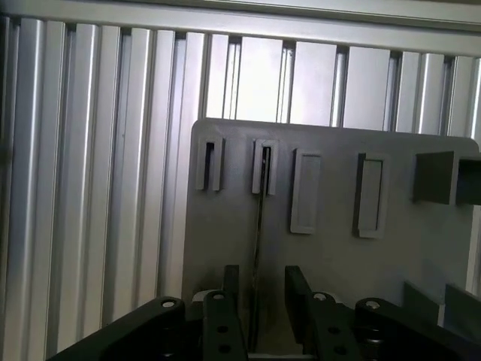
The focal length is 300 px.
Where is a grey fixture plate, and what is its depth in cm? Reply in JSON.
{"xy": [419, 248], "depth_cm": 21.3}
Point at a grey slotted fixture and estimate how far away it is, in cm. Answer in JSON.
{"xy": [109, 83], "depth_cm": 21.5}
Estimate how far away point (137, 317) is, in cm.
9.1
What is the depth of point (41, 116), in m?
0.215
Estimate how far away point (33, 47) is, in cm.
21.3
